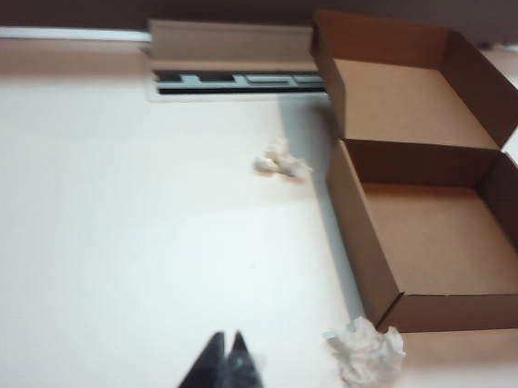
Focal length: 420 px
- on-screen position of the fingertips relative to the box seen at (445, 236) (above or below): below
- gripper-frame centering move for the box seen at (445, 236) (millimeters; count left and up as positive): [-197, -190]
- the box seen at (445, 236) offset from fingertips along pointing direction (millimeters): 302
